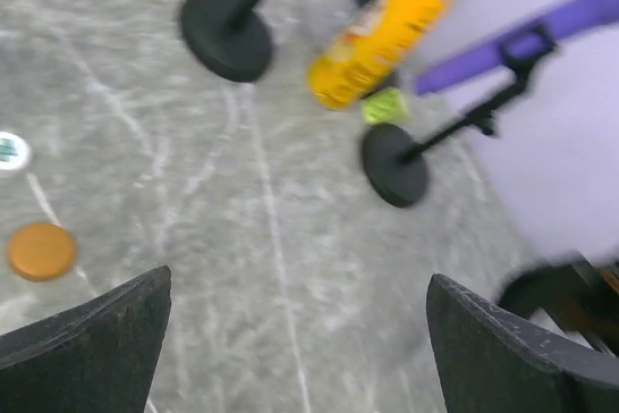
Operator: In this wrist-cam shot, is the white cap @ (2, 150) on the left or the right side of the fingers?
Options: left | right
Robot: left
Operator: In this wrist-cam shot, is the orange cap @ (41, 251) on the left or the right side of the fingers?
Options: right | left
Robot: left
Operator: Let me know the depth of the white cap @ (2, 150).
Options: 45.2 inches | 88.4 inches | 23.1 inches | 11.8 inches
Robot: 11.8 inches
